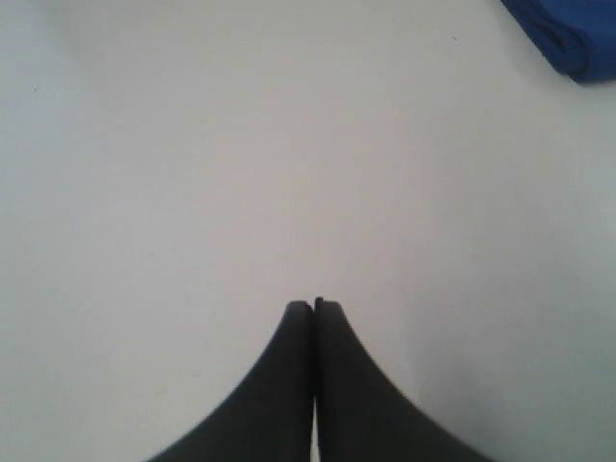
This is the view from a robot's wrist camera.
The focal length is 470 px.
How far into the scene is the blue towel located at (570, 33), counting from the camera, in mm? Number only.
328

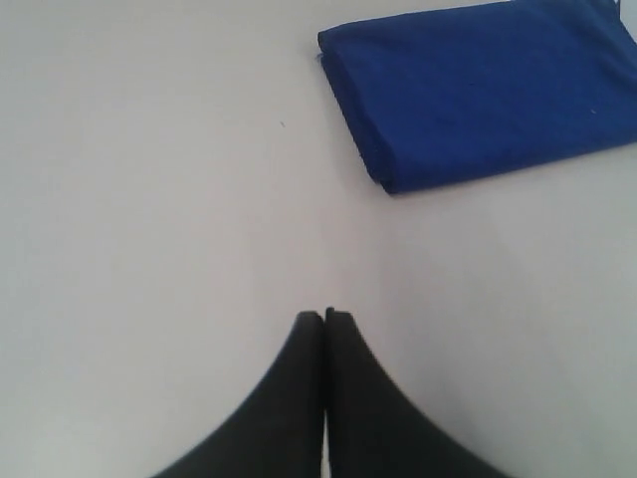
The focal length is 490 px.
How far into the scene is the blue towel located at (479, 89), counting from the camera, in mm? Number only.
412

